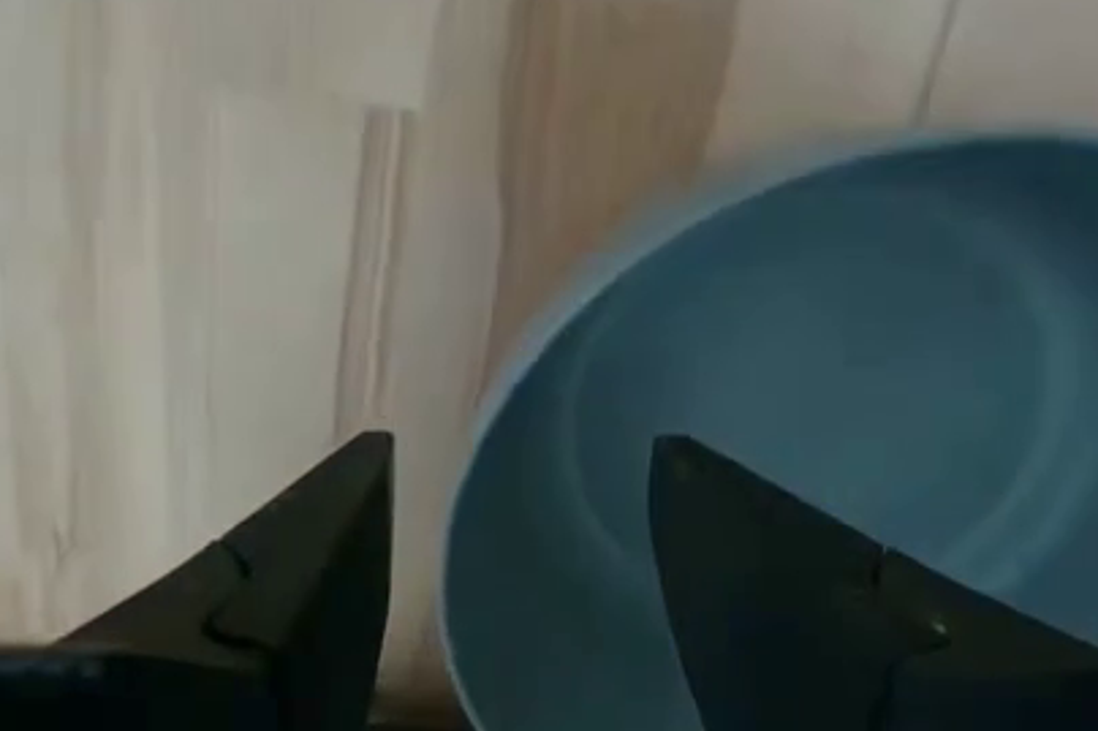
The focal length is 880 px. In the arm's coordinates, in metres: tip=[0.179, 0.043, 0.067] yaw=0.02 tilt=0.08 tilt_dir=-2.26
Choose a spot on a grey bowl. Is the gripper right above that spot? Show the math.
Grey bowl: at (979, 330)
Spot straight below the gripper: (526, 249)
Gap right in the picture ≈ 0.099 m
Gap up in the picture ≈ -0.016 m
Picture right, in the arm's axes = (cos(yaw), sin(yaw)) = (cos(0.02), sin(0.02)) = (1.000, 0.020)
Picture up, in the arm's axes = (-sin(yaw), cos(yaw)) = (-0.020, 1.000)
Move = gap right · picture right + gap up · picture up = 0.099 · (1.000, 0.020) + (-0.016) · (-0.020, 1.000) = (0.099, -0.014) m
Target = tip + move = (0.179, 0.043) + (0.099, -0.014) = (0.278, 0.029) m
Distance to move = √(0.099² + (-0.014)²) = 0.100 m
Lined up (within 0.02 m)? 0.100 ≥ 0.02, so no
